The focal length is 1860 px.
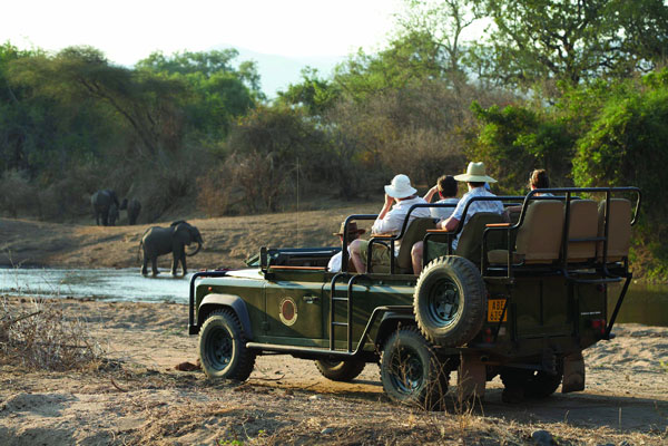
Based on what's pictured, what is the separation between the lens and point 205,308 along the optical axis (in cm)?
1986

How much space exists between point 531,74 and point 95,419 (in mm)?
66630

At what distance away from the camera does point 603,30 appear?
7787cm

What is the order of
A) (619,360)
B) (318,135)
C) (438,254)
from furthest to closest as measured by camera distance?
1. (318,135)
2. (619,360)
3. (438,254)

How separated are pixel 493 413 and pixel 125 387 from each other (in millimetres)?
3400

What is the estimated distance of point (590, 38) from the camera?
78.7m

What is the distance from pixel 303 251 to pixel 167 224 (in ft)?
162

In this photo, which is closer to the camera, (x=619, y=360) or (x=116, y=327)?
(x=619, y=360)

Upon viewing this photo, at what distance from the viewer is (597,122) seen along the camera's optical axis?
151 ft

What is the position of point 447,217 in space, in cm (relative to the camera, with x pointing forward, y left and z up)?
(1720, -104, 5)

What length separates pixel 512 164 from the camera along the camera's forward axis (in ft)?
168

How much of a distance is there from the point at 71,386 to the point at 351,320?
2.70 m

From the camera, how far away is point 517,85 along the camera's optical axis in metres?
79.4

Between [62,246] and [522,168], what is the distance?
19789 mm

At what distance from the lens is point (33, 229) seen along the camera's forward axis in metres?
69.0

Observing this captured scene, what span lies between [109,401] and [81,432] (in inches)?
63.7

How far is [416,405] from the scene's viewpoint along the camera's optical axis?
15.6 m

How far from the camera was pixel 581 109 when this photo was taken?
50.5m

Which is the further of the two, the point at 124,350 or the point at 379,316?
the point at 124,350

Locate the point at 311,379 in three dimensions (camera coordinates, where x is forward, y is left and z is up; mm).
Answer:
(20766, 254, -1743)

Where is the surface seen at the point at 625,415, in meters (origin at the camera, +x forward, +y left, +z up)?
(15.70, -2.45, -1.62)

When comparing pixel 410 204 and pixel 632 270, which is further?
pixel 632 270

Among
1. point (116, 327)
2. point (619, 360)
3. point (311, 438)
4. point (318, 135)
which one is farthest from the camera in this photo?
point (318, 135)
